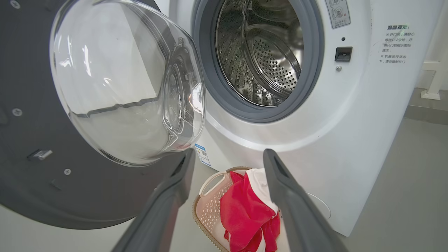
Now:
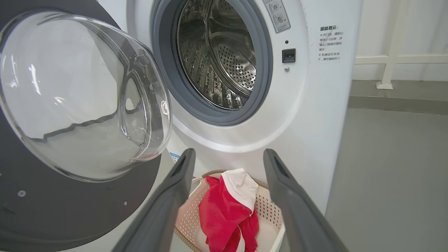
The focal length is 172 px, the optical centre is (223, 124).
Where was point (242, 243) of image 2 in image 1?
[262, 243]
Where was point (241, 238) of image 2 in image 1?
[262, 239]
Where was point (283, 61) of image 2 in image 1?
[336, 60]
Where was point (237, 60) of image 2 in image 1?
[272, 55]
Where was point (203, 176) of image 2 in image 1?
[228, 171]
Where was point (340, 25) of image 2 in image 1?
[412, 25]
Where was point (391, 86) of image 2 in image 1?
[438, 97]
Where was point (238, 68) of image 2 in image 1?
[272, 64]
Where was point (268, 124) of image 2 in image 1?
[305, 125]
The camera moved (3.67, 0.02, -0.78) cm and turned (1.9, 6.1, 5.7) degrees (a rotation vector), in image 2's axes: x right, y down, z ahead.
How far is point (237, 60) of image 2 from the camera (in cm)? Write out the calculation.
Match in image 1: (272, 55)
Lens distortion: small
Without the rotation = (272, 55) rotated by (-1.9, -6.1, -5.7) degrees = (246, 59)
Shift in x = 246 - 237 = 9 px, too small to triangulate
Depth ≈ 71.4 cm
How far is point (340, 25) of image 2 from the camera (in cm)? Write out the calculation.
Match in image 1: (412, 25)
Lens distortion: too large to triangulate
Depth ≈ 23.4 cm
